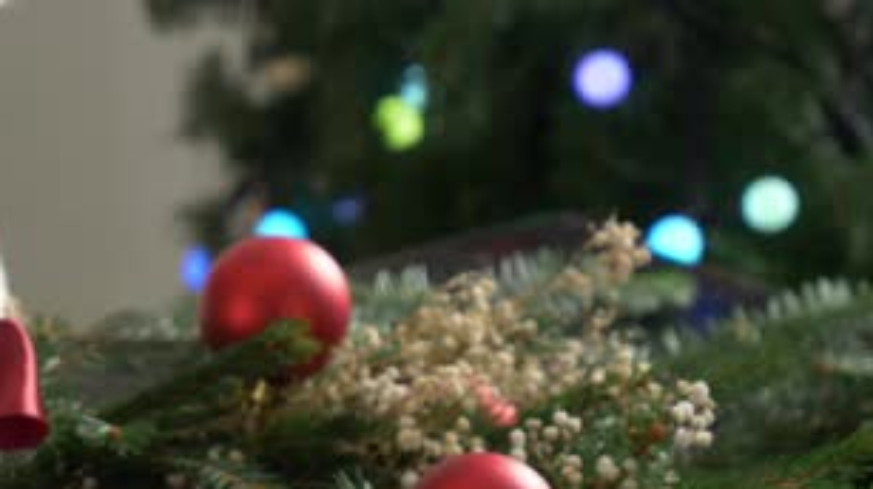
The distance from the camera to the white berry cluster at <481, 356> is 1.25 m.
